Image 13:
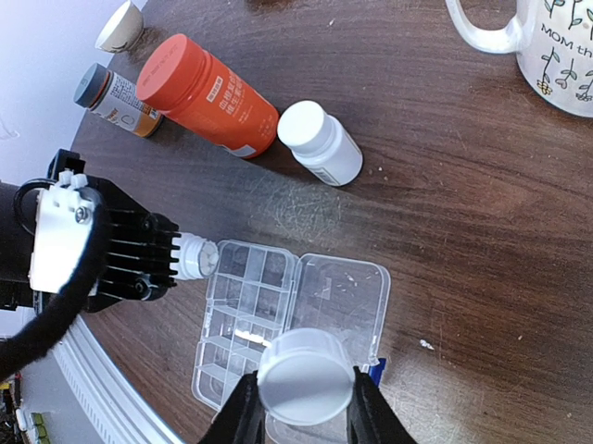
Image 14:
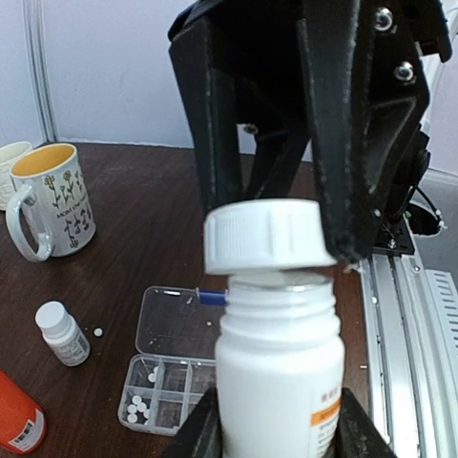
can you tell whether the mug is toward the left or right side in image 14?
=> Left.
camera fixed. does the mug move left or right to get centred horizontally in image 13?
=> Left.
